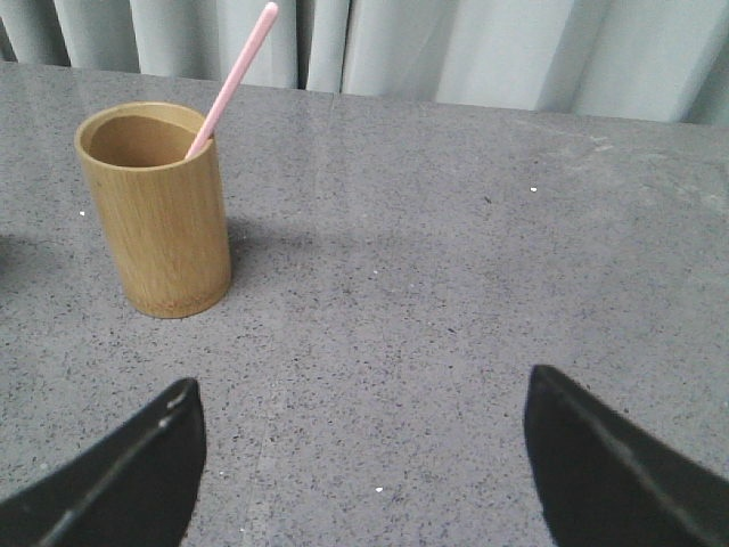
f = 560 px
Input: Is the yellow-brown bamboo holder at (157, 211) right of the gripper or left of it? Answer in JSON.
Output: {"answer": "left"}
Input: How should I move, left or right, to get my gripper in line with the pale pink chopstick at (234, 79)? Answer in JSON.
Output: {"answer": "left"}
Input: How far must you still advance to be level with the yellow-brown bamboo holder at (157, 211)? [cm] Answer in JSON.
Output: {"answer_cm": 22.5}
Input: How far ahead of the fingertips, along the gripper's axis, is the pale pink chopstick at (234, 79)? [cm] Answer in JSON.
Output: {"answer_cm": 23.6}
